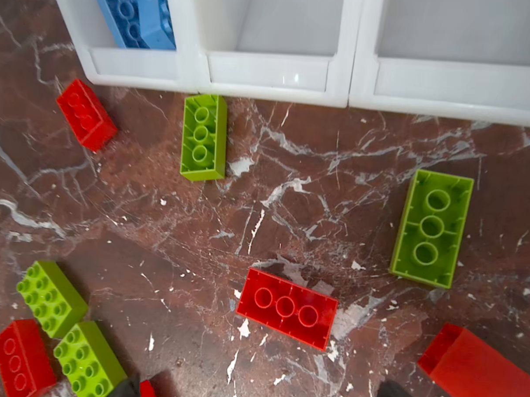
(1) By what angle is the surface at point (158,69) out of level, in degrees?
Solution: 43
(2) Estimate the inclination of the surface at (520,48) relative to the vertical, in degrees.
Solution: 89
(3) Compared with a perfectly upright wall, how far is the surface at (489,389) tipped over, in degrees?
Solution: 89
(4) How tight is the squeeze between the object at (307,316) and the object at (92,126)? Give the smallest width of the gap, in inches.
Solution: 7.6
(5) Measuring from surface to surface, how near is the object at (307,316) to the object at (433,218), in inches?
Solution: 1.5
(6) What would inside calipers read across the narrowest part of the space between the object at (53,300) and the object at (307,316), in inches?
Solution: 5.8
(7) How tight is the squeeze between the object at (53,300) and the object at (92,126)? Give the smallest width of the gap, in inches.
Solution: 4.2
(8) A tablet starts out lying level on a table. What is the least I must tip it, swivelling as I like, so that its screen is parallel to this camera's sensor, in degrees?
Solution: 22
